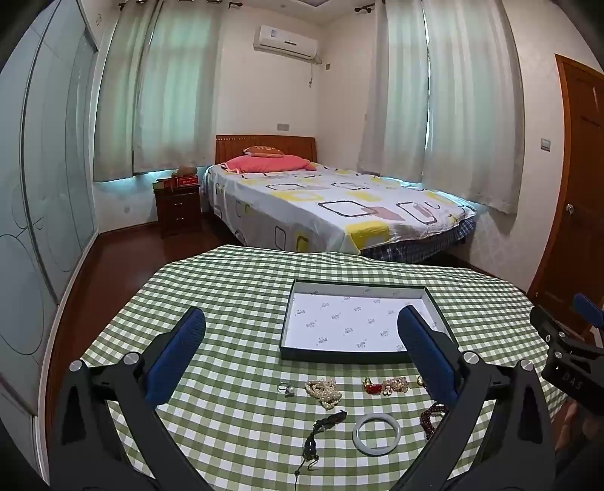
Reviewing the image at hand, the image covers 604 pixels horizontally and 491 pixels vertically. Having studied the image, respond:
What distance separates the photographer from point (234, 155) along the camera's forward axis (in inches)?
95.93

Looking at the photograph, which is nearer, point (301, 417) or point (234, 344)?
point (301, 417)

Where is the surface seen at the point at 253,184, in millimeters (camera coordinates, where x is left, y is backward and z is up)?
(324, -1490, 390)

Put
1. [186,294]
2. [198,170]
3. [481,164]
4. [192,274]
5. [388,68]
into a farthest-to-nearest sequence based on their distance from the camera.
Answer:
[198,170] > [388,68] > [481,164] > [192,274] > [186,294]

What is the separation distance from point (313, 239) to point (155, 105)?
85.50 inches

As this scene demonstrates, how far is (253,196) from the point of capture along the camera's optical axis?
1337mm

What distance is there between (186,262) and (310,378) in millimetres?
502

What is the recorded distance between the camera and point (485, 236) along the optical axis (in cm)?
145.8

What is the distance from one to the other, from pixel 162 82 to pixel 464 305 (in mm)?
2801

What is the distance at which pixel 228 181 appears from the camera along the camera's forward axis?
5.690 feet

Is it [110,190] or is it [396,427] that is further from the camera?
[110,190]

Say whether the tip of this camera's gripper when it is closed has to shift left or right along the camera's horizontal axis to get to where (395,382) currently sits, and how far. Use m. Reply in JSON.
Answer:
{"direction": "right", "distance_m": 0.152}

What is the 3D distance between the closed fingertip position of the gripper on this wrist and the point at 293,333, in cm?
32.2

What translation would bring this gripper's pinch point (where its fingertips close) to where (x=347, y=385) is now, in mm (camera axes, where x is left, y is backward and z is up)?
(-73, -186, -190)

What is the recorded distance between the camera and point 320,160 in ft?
9.90

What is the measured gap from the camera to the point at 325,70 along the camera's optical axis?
2.51 metres

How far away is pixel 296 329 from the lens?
0.43 metres

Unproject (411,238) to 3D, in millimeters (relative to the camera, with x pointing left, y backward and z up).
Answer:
(-504, -991, 26)

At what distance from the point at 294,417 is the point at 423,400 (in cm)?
20.5

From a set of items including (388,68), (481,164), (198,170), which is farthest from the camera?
(198,170)

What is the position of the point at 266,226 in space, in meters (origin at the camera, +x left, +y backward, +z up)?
(0.189, -1.212, 0.093)

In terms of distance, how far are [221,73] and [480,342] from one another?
9.777 feet

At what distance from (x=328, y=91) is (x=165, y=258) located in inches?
107.79

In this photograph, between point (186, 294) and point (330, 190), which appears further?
point (330, 190)

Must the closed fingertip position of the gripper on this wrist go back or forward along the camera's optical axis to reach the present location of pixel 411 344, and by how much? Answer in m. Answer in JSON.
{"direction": "back", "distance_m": 0.036}

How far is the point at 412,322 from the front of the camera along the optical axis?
9.8 centimetres

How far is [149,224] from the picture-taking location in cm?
216.6
